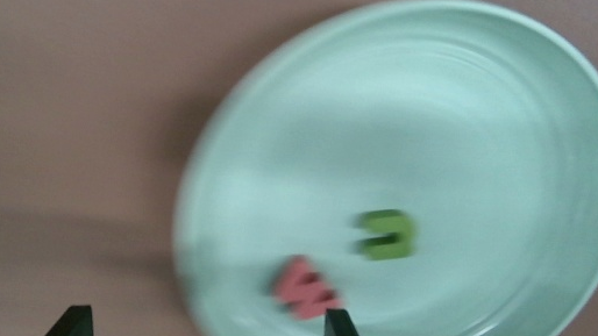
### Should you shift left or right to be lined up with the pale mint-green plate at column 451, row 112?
Looks like right.

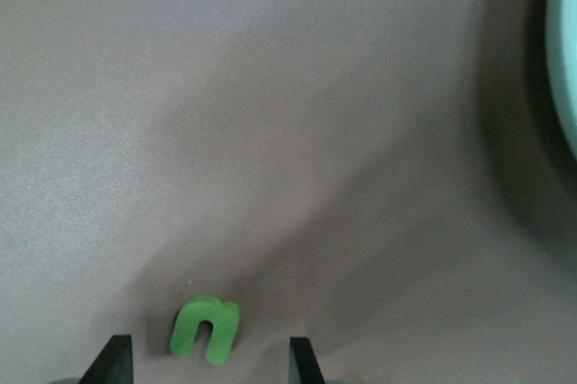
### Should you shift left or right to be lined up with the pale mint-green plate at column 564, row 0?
Looks like right.

